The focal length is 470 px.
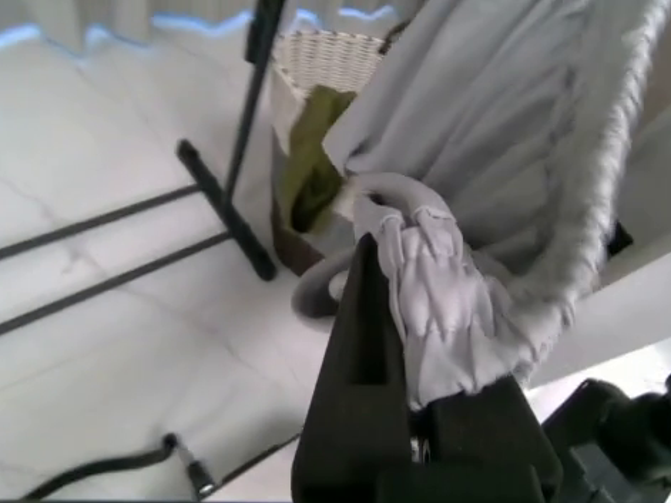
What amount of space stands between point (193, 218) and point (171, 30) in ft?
2.055

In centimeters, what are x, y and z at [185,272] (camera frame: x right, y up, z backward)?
(-32.0, -4.7, -100.8)

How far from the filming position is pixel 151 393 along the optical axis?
34.41 inches

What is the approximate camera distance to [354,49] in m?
0.869

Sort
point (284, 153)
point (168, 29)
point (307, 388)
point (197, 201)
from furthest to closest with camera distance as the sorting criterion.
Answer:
point (168, 29), point (197, 201), point (307, 388), point (284, 153)

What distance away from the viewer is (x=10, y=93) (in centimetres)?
107.7

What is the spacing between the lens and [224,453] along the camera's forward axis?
86.4 cm

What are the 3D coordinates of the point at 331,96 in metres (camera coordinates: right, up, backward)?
(-0.005, 0.230, -0.682)

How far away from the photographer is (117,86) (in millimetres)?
1186

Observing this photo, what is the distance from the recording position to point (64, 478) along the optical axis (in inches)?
30.26

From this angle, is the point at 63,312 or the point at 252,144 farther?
the point at 252,144

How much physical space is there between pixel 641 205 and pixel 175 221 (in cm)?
129.2

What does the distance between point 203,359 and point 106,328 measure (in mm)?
192

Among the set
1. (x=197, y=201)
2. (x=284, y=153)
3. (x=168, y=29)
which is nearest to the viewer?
(x=284, y=153)

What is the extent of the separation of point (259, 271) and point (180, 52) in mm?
712

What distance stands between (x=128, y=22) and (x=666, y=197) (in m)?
1.534

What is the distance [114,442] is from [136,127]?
72.5 cm

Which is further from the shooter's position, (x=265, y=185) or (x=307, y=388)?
(x=265, y=185)

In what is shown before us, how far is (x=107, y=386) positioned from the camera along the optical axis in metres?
0.855

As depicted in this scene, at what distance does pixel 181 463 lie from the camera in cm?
83.2

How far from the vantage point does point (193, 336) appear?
95.0cm

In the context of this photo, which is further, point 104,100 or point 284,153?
point 104,100

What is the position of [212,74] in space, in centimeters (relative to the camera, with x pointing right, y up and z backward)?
(-34.3, 49.9, -131.3)
